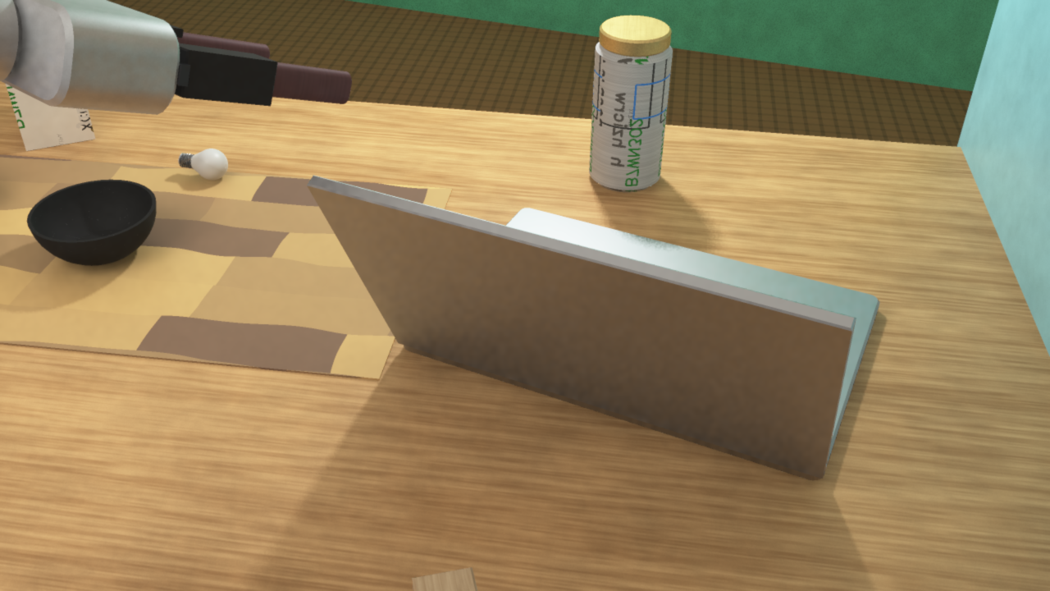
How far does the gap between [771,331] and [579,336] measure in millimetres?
136

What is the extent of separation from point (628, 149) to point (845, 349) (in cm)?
45.6

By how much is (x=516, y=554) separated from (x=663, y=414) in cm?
13.7

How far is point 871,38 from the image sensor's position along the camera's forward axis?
2764 millimetres

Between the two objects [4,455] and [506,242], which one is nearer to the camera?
[506,242]

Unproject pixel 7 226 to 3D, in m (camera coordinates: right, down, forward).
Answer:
(-0.457, -0.061, 0.898)

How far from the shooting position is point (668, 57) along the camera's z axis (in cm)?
89.2

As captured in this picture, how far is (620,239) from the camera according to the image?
871 millimetres

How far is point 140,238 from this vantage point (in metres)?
0.838

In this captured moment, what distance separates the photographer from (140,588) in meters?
0.585

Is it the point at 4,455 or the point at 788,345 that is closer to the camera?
the point at 788,345

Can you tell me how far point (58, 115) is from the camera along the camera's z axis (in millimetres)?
1008

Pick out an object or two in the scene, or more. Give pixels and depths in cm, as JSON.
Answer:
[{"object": "bowl", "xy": [94, 220], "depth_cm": 88.6}, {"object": "jar", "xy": [630, 103], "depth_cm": 90.0}]

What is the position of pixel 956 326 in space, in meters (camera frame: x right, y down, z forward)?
(0.338, 0.024, 0.795)

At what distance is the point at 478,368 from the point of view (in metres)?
0.737

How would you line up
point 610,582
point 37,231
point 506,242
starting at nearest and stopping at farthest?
point 506,242 < point 610,582 < point 37,231

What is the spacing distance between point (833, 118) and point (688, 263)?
192.7cm

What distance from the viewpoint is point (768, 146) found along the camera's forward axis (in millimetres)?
1039
